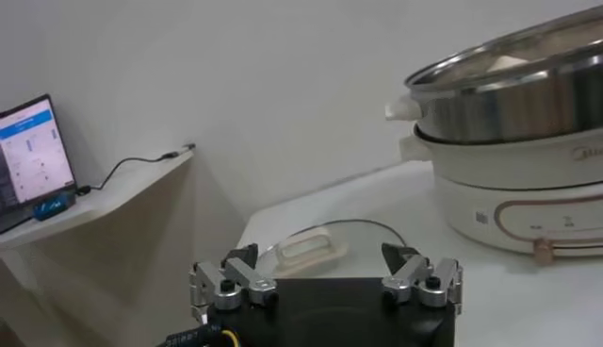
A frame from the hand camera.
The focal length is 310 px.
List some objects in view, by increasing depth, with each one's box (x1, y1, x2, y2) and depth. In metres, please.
stainless steel steamer pot: [390, 7, 603, 144], 0.267 m
white electric cooker: [386, 7, 603, 264], 0.296 m
white plastic handle: [385, 94, 422, 121], 0.399 m
white plastic handle: [399, 136, 432, 162], 0.432 m
white plastic handle: [276, 228, 336, 267], 0.458 m
blue electronic device: [33, 192, 74, 221], 0.545 m
black cable: [75, 143, 196, 196], 0.680 m
laptop: [0, 94, 76, 233], 0.752 m

